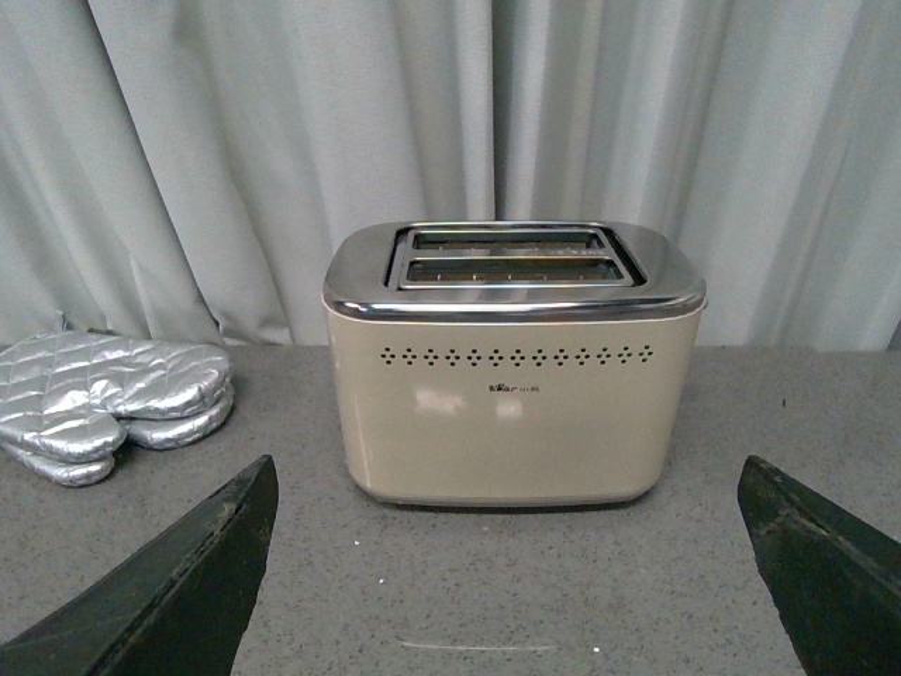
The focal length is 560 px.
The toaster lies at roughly 34.9cm from the camera.
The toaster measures 22.9cm across.
